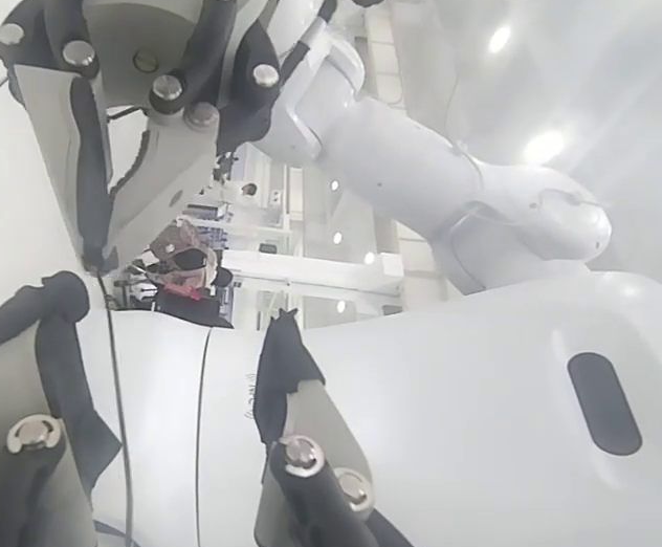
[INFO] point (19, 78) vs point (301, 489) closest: point (301, 489)
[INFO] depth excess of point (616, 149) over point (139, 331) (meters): 4.46
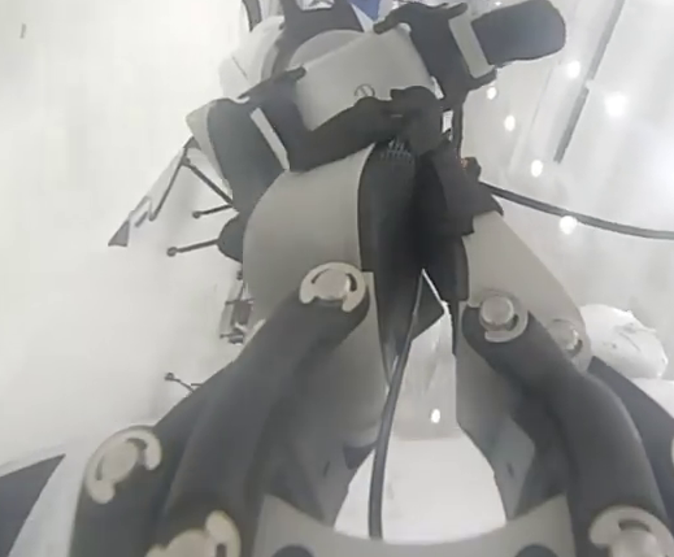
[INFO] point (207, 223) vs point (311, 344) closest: point (311, 344)
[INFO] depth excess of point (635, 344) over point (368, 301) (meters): 0.52
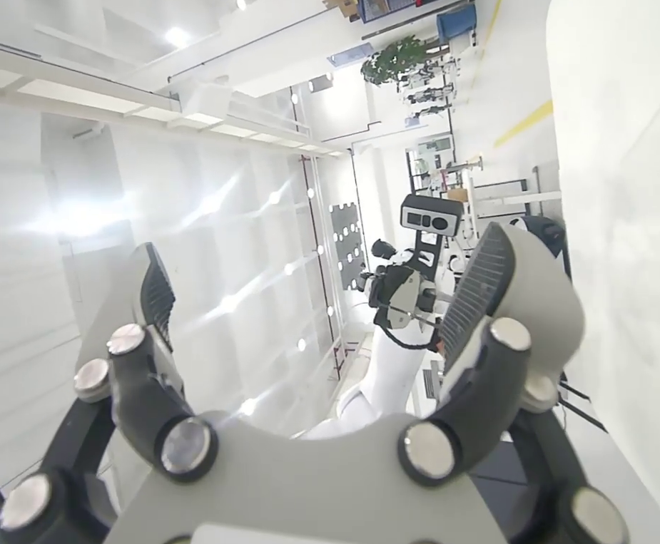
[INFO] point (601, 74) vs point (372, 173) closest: point (601, 74)
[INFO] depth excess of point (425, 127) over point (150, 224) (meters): 1.14
